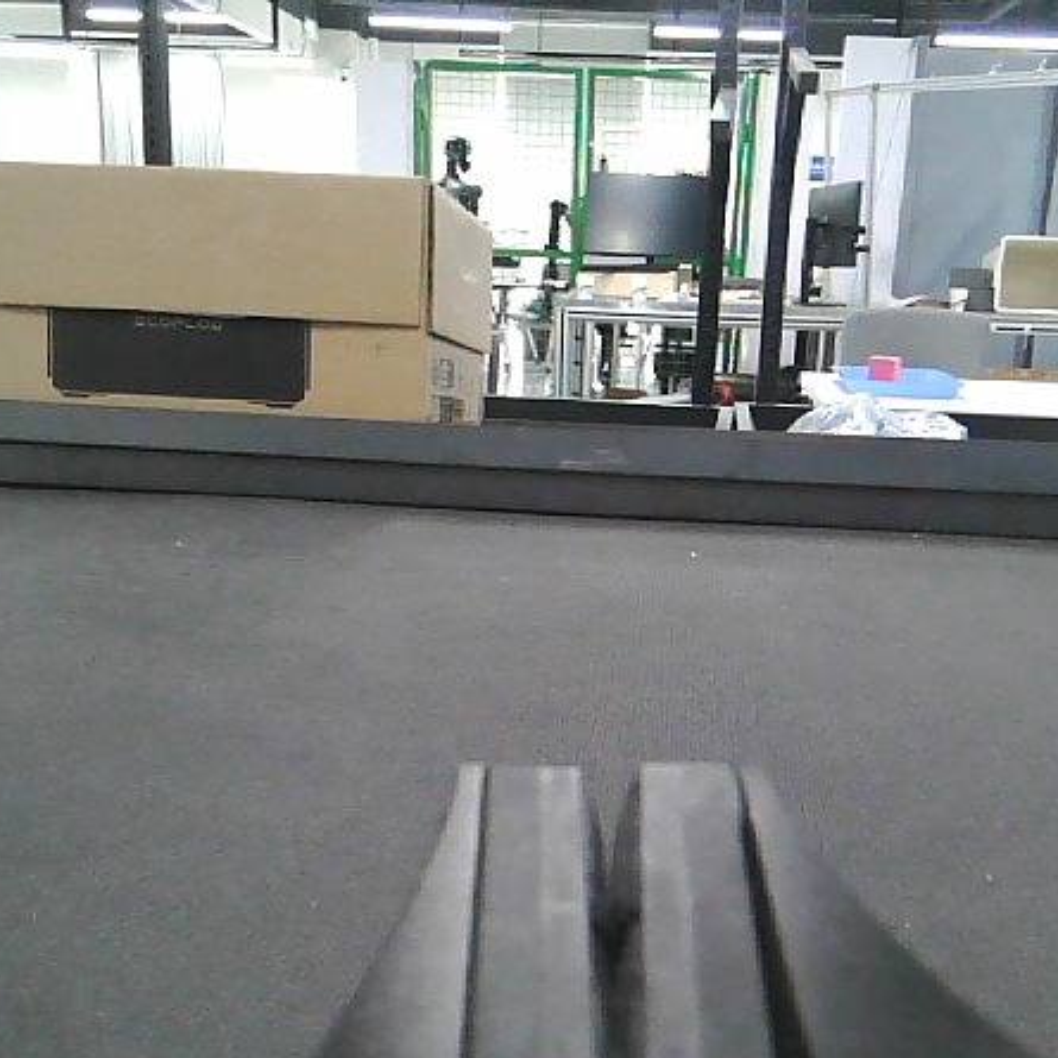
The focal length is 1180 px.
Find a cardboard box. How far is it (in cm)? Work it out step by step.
Location: (162, 286)
Edges: (203, 408), (213, 173)
Size in the image = sqrt((213 - 203)**2 + (408 - 173)**2) = 235 px
True size ~ 20.8 cm
Distance from the camera = focal length * true size / size in the image = 1180 * 20.8 / 235 = 104.4 cm
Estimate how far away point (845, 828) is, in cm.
49.6
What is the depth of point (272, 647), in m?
0.69
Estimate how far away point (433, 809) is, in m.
0.50
